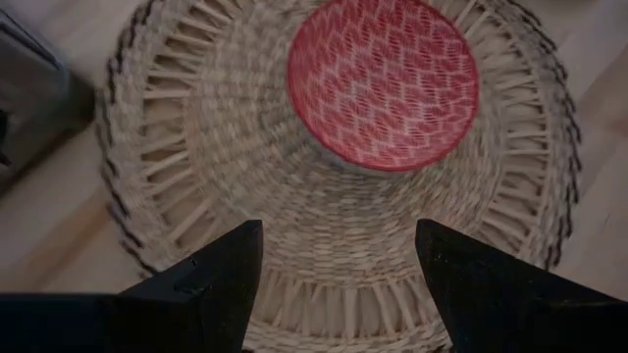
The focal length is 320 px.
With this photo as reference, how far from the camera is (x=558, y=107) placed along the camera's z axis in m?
0.264

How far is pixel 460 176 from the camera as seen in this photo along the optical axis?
0.814 ft

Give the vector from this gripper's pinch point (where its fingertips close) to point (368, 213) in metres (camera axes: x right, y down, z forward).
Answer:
(0.029, 0.006, 0.128)

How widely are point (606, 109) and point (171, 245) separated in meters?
0.374

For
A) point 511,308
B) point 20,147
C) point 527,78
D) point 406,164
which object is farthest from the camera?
point 527,78

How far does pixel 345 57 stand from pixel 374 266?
145mm

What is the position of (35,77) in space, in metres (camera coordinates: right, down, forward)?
(-0.177, -0.064, 0.198)

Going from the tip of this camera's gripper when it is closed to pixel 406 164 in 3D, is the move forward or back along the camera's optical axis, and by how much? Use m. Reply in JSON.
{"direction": "forward", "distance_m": 0.075}

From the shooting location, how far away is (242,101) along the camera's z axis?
246 millimetres

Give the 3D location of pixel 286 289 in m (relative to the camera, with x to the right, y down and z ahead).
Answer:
(-0.021, 0.077, 0.222)

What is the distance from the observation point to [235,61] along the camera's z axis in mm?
251

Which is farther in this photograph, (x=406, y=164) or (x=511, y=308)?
(x=406, y=164)

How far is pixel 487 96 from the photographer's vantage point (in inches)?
10.31

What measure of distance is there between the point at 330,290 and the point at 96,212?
0.174 meters

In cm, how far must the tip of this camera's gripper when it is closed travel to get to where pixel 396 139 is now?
10.0

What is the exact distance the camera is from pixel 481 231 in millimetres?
242

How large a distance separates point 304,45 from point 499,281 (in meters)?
0.176

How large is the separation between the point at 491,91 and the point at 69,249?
0.341 meters

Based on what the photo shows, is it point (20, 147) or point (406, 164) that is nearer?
point (406, 164)

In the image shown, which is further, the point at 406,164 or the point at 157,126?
the point at 157,126

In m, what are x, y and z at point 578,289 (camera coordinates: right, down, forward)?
(0.051, 0.022, 0.061)

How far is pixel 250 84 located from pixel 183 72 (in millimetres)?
53

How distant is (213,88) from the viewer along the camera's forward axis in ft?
0.806

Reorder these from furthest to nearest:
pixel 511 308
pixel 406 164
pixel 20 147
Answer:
pixel 20 147 → pixel 406 164 → pixel 511 308

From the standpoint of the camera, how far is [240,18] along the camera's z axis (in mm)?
258

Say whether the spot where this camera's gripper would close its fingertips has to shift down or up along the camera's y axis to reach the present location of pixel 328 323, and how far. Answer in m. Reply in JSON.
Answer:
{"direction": "down", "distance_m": 0.081}

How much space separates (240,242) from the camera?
0.083m
